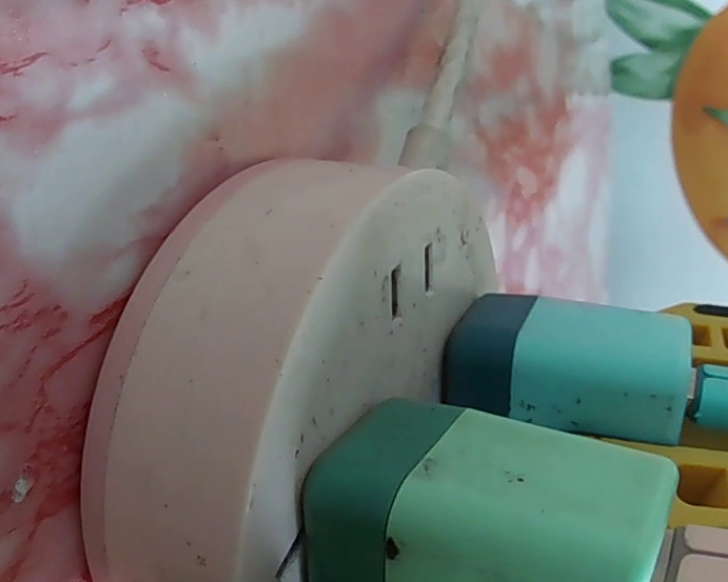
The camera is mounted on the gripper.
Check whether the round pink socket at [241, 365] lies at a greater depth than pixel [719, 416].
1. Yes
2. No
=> 2.
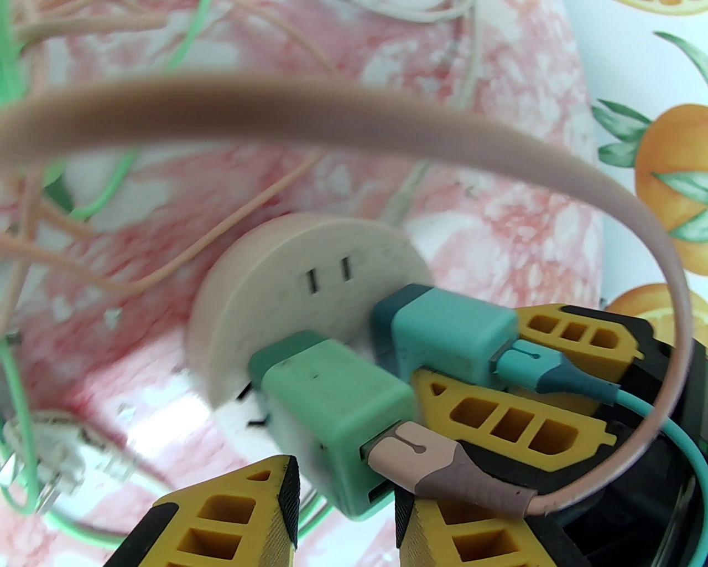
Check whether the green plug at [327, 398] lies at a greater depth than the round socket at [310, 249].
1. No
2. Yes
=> 1.
